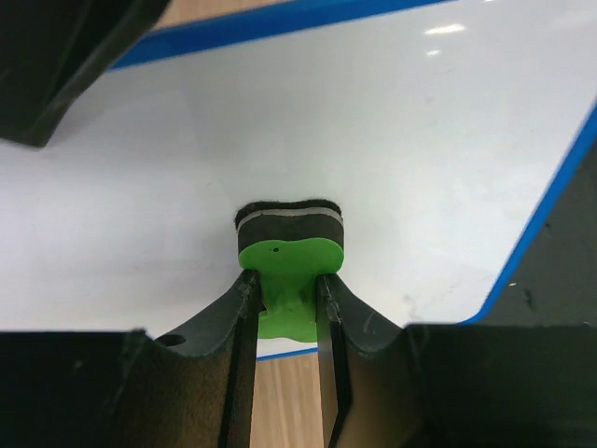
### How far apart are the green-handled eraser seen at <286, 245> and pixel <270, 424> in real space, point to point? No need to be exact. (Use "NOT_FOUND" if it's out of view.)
21 centimeters

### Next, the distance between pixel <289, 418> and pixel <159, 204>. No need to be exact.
22 centimeters

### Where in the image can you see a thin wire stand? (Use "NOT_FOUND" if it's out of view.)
NOT_FOUND

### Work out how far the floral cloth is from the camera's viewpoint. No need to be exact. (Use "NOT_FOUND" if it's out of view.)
NOT_FOUND

